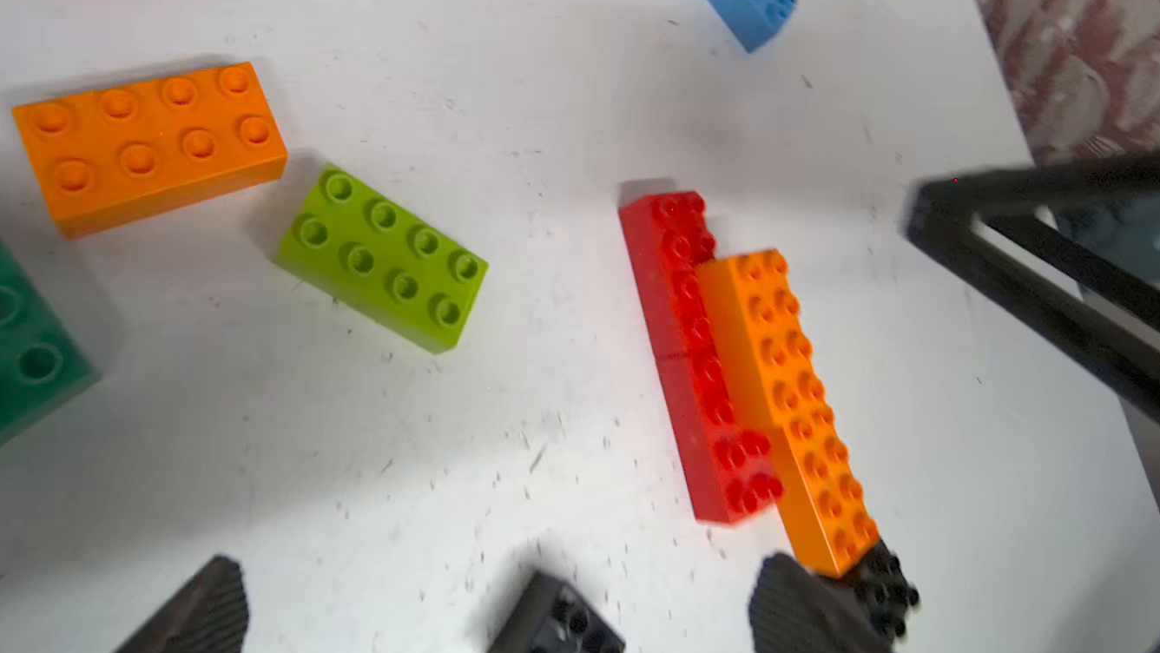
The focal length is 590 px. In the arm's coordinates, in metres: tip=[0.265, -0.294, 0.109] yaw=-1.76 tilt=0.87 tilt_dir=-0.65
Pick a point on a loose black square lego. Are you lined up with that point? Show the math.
Loose black square lego: pixel (555, 652)
Where the gripper would land if it went straight down: (342, 510)
Error right in the image ≈ 0.064 m
Error up in the image ≈ -0.041 m
Image right, in the arm's axes = (cos(yaw), sin(yaw)) = (cos(-1.76), sin(-1.76)) = (-0.188, -0.982)
Image up, in the arm's axes = (-sin(yaw), cos(yaw)) = (0.982, -0.188)
Move = error right × image right + error up × image up = 0.064 × (-0.188, -0.982) + (-0.041) × (0.982, -0.188) = (-0.052, -0.055) m
New position = tip + move = (0.265, -0.294) + (-0.052, -0.055) = (0.213, -0.349) m
Length of the move = √((-0.052)² + (-0.055)²) = 0.076 m
Lined up (within 0.02 m)? 0.076 ≥ 0.02, so no
